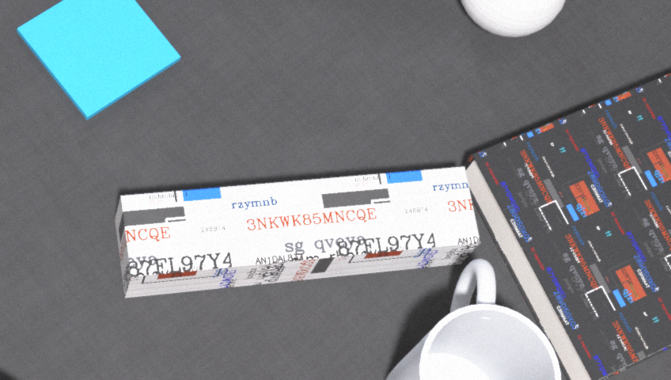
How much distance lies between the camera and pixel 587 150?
3.021 feet

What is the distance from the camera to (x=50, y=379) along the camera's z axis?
0.84 meters

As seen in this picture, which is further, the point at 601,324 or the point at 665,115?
the point at 665,115

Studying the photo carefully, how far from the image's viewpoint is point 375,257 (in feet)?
2.85

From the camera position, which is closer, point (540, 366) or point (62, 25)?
point (540, 366)

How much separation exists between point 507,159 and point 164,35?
214 mm

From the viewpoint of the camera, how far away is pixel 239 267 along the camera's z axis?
84.2 cm

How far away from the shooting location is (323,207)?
862mm

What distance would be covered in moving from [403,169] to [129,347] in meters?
0.19

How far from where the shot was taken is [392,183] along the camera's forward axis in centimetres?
87.6

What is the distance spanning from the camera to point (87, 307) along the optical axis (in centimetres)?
85.6

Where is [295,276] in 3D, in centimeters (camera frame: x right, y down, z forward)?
(-2.2, 4.8, 87.8)

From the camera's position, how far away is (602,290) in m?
0.89

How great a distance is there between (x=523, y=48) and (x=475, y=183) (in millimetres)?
104

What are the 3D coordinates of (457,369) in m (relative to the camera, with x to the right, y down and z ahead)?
(0.069, 0.101, 0.884)

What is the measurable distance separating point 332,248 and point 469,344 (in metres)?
0.09
